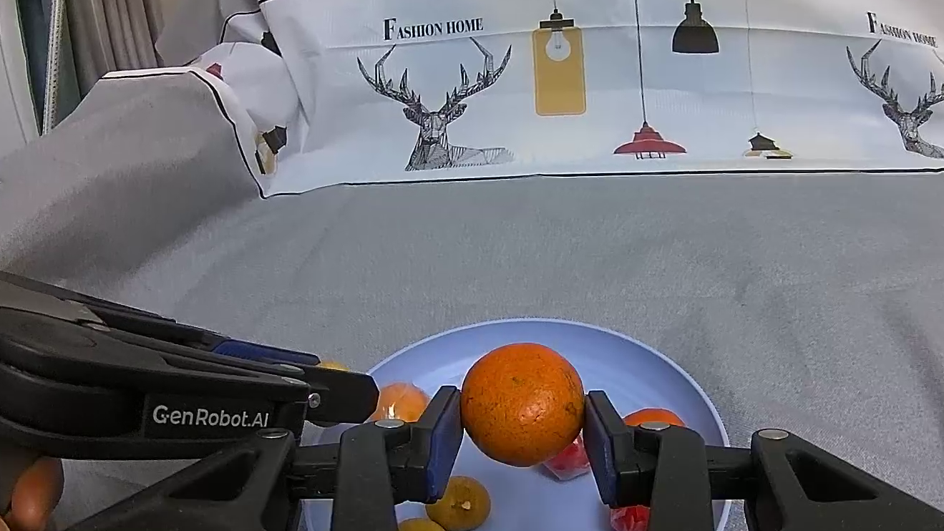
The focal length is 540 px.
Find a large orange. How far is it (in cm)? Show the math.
Position in the image: (522, 397)
Edge pixels: (522, 343), (522, 466)
Apparent size = 466 − 343 = 123 px
Actual size ≈ 3.3 cm
Depth = focal length × actual size / apparent size = 540 × 3.3 / 123 = 14.5 cm
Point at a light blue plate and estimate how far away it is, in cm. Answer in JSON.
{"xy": [538, 510], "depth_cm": 23.6}
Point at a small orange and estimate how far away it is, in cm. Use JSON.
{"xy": [399, 401], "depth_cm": 26.3}
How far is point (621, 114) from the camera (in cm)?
62.1
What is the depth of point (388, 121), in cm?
65.4
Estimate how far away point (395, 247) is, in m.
0.463
